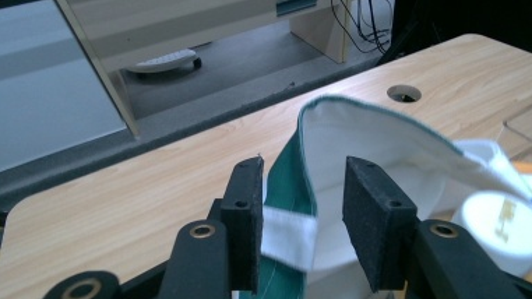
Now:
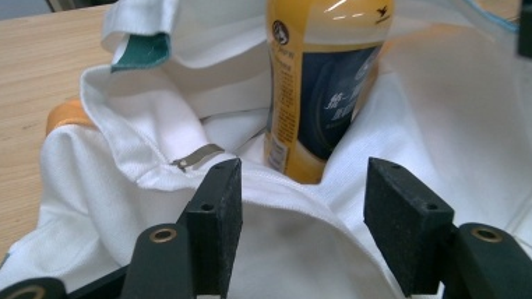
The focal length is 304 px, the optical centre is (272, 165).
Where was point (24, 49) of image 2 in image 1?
[119, 205]
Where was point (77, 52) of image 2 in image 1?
[165, 204]
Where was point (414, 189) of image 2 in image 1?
on the gripper
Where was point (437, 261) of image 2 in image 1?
on the gripper
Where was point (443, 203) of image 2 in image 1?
on the gripper
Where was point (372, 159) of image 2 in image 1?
on the gripper
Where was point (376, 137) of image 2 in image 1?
out of view
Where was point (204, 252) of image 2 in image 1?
on the gripper
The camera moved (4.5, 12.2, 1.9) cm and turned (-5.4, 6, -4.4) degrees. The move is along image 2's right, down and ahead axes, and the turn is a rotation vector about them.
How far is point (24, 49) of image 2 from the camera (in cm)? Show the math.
In image 1: (119, 205)
Lens distortion: small
Without the rotation = (119, 205) rotated by (5.4, -6, 4.4) degrees = (76, 164)
Disparity in y = 164 - 49 = 115 px
Pixels from centre = 164 - 165 = -1 px
Depth = (focal length · move down - pixels from centre · move ahead) / disparity = (304 · 12.2 - (-1) · 1.9) / 115 = (3708.8 - (-1.9)) / 115 = 3710.7 / 115 = 32.3 cm
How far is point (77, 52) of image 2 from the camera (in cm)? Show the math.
In image 1: (165, 204)
Lens distortion: small
Without the rotation = (165, 204) rotated by (5.4, -6, 4.4) degrees = (127, 166)
Disparity in y = 166 - 52 = 114 px
Pixels from centre = 166 - 165 = 1 px
Depth = (focal length · move down - pixels from centre · move ahead) / disparity = (304 · 12.2 - 1 · 1.9) / 114 = (3708.8 - 1.9) / 114 = 3706.9 / 114 = 32.5 cm
